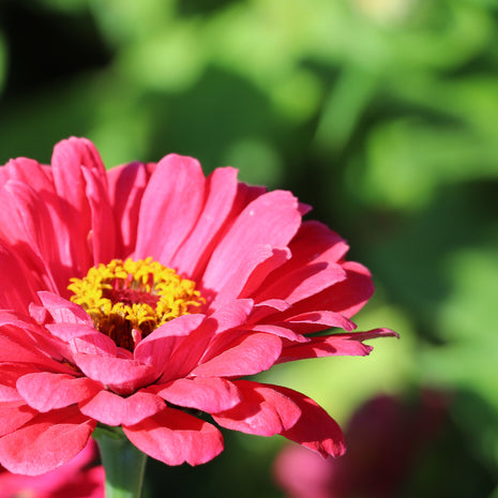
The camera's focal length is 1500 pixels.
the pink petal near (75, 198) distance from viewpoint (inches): 10
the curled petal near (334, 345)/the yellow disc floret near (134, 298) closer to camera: curled petal
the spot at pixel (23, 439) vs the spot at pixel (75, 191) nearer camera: spot at pixel (23, 439)
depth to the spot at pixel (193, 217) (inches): 10
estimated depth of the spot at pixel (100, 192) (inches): 10
